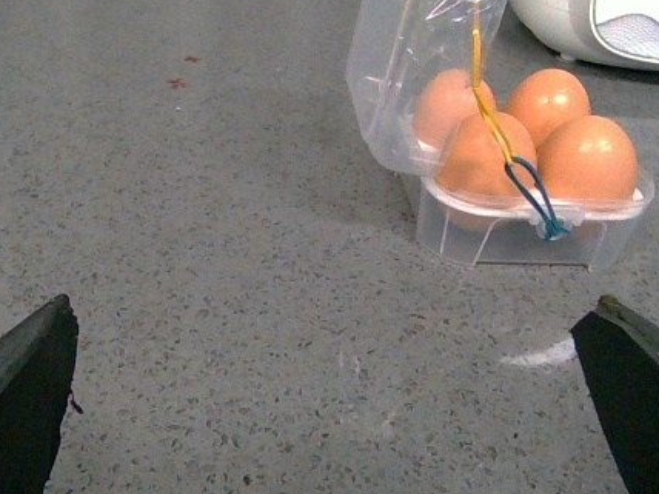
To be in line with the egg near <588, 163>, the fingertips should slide 122 mm right.
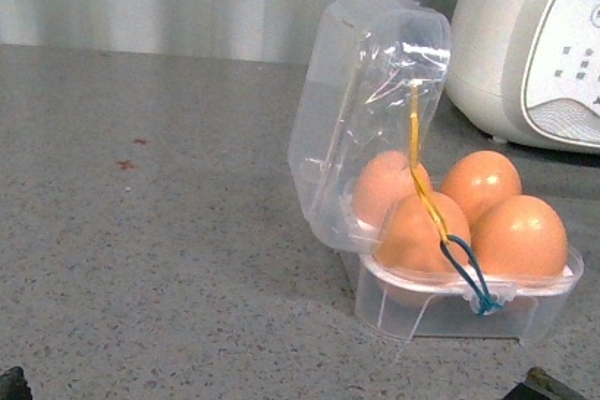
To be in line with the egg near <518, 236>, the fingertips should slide 121 mm right.
